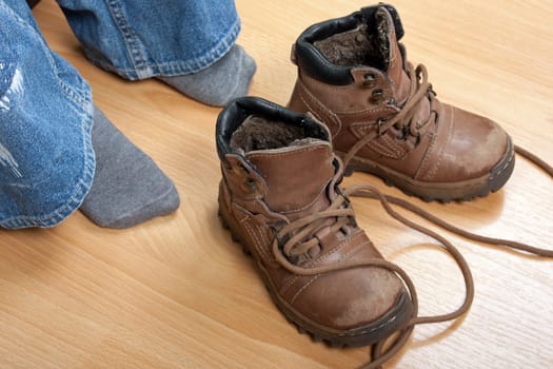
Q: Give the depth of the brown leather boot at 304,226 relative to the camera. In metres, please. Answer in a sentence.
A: From the lens, the brown leather boot at 304,226 is about 0.751 metres away.
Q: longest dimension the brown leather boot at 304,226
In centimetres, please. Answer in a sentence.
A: The longest visible dimension of the brown leather boot at 304,226 is 21.7 centimetres.
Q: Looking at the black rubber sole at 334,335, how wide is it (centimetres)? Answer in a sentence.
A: The true width of the black rubber sole at 334,335 is 7.5 centimetres.
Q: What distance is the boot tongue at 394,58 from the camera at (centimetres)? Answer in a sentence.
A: Seen from the camera, the boot tongue at 394,58 lies at a depth of 77.0 centimetres.
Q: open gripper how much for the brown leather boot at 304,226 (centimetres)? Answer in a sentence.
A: For the brown leather boot at 304,226, the width is 8.5 centimetres.
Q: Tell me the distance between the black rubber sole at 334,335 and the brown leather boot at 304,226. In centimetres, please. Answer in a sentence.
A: Taking depth into account, the black rubber sole at 334,335 and the brown leather boot at 304,226 are 8.9 centimetres apart.
